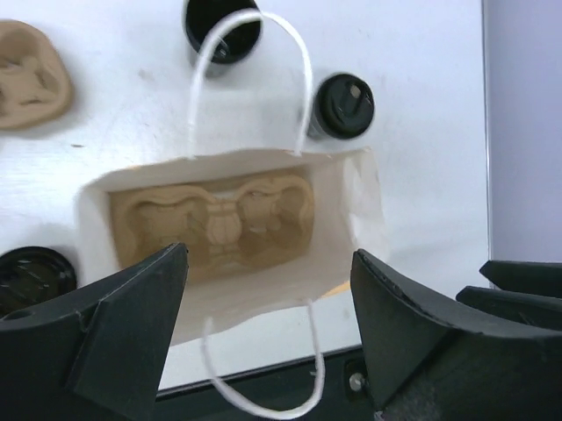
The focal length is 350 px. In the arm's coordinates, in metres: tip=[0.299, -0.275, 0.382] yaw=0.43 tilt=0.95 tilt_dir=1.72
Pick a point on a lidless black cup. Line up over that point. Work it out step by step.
Lidless black cup: pixel (204, 13)
Going straight down, the gripper lands at: (198, 231)
Gap right in the image ≈ 0.007 m
Gap up in the image ≈ 0.262 m
Image right, in the arm's axes = (cos(yaw), sin(yaw)) = (cos(0.43), sin(0.43)) = (0.909, 0.417)
Image up, in the arm's axes = (-sin(yaw), cos(yaw)) = (-0.417, 0.909)
Move = gap right · image right + gap up · image up = 0.007 · (0.909, 0.417) + 0.262 · (-0.417, 0.909) = (-0.103, 0.241) m
New position = tip + move = (0.299, -0.275) + (-0.103, 0.241) = (0.196, -0.034) m
Length of the move = √((-0.103)² + 0.241²) = 0.262 m
Lined up before the move (within 0.02 m)? 0.262 ≥ 0.02, so no
